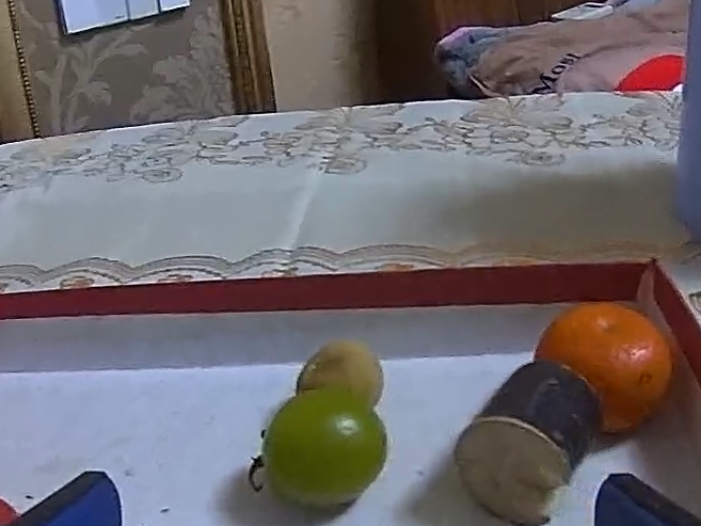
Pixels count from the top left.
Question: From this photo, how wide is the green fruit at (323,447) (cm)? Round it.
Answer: 4 centimeters

